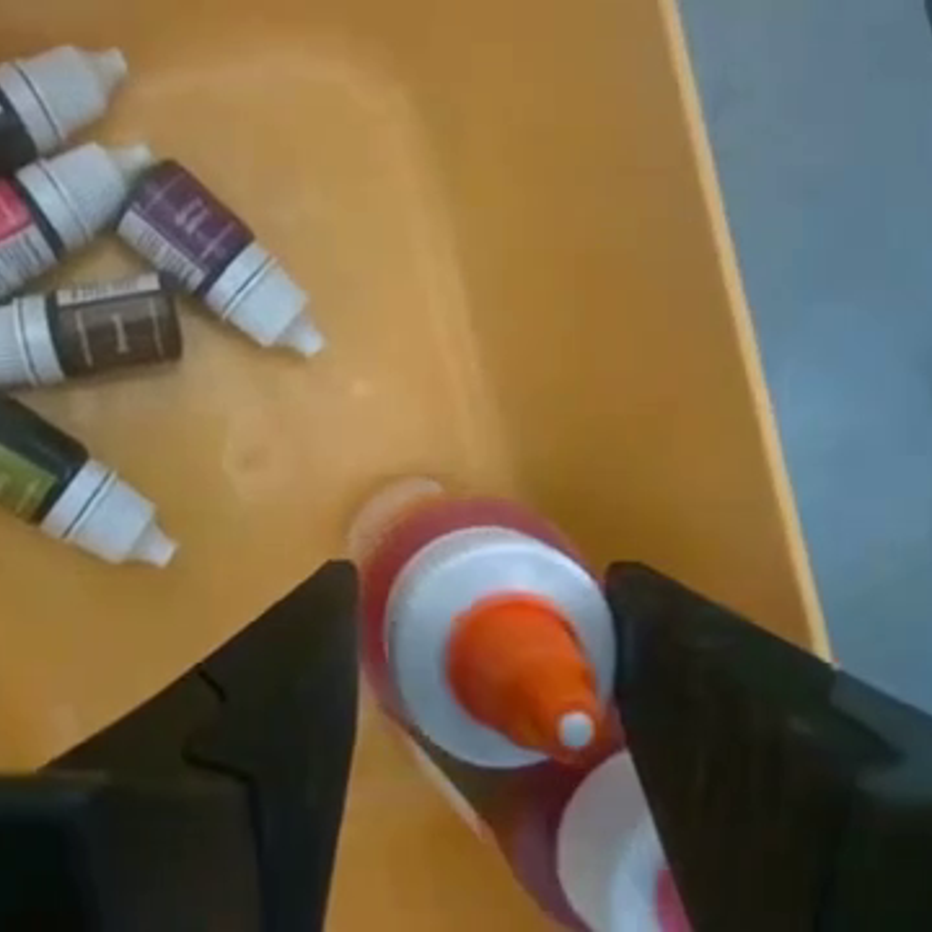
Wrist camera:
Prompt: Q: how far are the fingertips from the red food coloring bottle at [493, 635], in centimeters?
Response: 1.8 cm

